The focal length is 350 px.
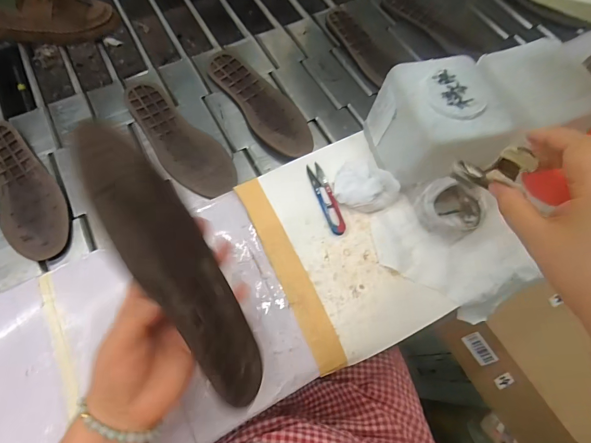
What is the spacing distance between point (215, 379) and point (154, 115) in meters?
0.430

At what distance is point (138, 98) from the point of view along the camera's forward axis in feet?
1.777

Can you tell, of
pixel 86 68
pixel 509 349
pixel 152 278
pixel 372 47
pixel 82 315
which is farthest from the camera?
pixel 86 68

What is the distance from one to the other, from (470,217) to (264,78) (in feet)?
1.270

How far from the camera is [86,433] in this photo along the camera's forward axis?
246mm

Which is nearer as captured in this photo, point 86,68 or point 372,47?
point 372,47

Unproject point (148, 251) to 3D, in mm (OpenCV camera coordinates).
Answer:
(-103, 21, 231)

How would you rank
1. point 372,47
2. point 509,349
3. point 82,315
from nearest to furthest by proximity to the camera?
point 82,315 → point 509,349 → point 372,47

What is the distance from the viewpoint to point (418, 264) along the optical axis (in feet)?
1.400

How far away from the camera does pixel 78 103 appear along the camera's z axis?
1.765 ft

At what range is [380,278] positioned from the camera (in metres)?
0.417

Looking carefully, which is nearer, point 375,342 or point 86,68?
point 375,342

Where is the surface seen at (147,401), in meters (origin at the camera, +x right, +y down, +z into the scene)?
(-0.116, 0.140, 0.259)

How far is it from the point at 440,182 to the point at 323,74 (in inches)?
12.31

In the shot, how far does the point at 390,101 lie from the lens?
16.53 inches

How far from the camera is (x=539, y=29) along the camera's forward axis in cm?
69.7

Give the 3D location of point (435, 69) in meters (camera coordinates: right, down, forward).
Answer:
(0.155, -0.171, 0.405)

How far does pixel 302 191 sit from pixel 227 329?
21.7cm

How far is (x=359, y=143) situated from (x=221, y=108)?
23.4cm

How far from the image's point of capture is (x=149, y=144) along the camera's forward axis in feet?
1.698

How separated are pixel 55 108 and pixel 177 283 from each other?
475 mm

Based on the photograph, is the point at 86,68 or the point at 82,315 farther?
the point at 86,68

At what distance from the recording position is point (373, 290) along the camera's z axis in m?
0.411
